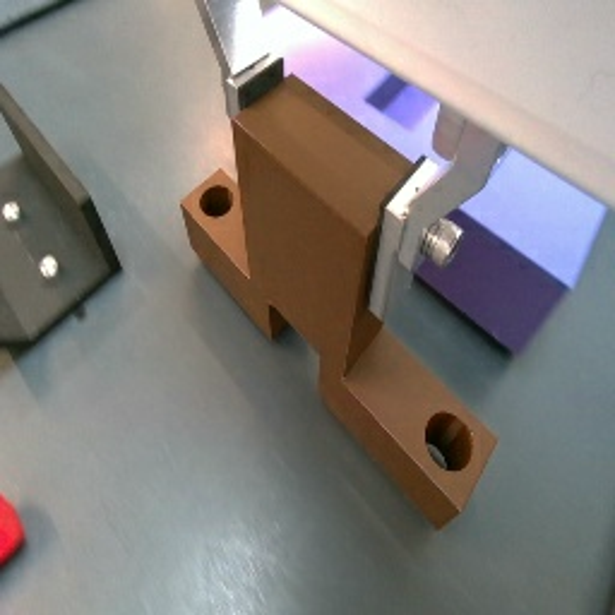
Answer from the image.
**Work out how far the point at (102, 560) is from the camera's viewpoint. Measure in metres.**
0.166 m

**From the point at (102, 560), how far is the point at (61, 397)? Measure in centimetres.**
7.0 cm

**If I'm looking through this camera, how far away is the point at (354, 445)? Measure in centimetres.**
19.0 cm

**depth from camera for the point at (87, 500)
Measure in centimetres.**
17.6 cm

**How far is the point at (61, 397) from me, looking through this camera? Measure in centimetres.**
19.8 cm

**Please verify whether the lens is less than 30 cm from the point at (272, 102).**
yes

